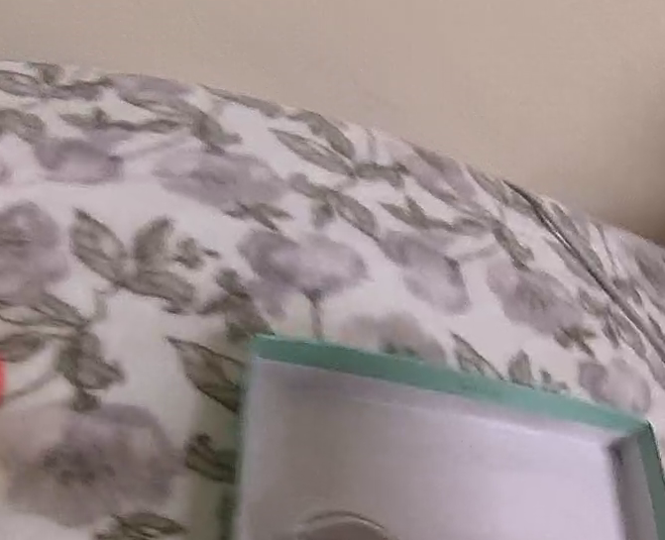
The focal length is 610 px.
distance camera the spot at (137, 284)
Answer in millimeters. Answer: 292 mm.
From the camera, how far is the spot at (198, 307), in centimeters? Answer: 29.5 cm.
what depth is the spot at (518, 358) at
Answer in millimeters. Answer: 347 mm.
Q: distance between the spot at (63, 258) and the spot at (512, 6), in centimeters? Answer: 35.7 cm.
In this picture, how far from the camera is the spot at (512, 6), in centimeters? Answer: 41.7 cm.
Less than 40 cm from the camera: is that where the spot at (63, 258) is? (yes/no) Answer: Yes.
